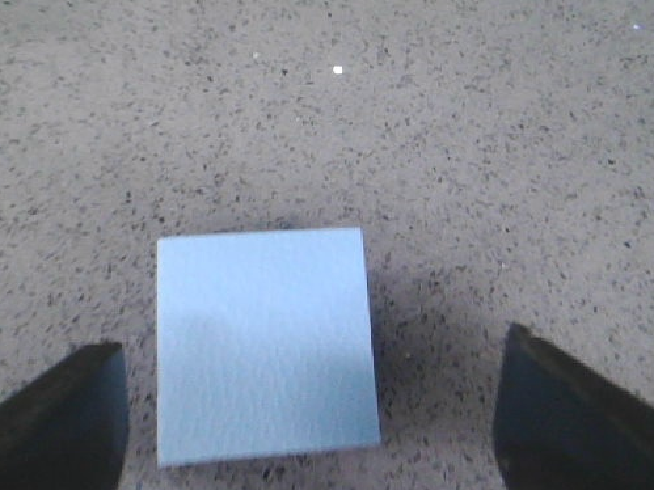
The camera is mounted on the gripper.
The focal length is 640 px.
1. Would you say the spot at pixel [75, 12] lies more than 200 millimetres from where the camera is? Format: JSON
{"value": true}
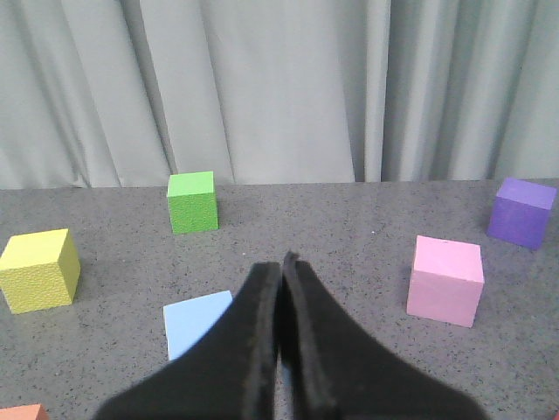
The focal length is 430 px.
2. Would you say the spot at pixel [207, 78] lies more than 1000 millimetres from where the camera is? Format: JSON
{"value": false}
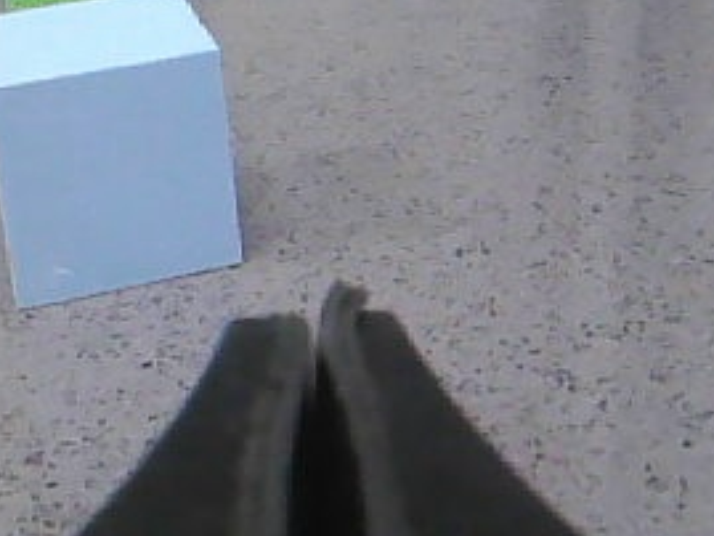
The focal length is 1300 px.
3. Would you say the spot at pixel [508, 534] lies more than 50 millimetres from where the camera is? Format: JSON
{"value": true}
